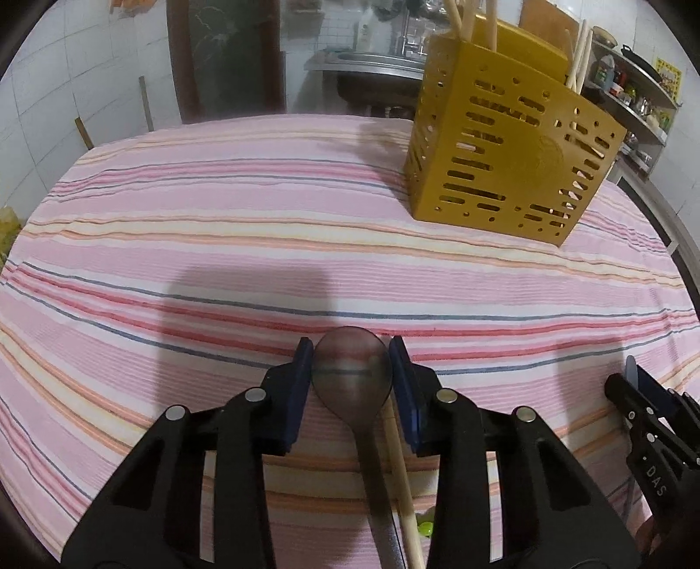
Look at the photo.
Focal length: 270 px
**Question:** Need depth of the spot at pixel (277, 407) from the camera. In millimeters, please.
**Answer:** 75

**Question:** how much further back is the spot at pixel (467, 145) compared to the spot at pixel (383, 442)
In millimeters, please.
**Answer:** 38

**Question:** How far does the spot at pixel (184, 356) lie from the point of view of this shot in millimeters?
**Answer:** 113

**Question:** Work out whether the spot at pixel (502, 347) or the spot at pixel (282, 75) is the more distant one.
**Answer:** spot at pixel (282, 75)

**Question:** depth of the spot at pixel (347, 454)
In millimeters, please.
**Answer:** 96

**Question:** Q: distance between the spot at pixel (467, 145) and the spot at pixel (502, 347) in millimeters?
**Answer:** 120

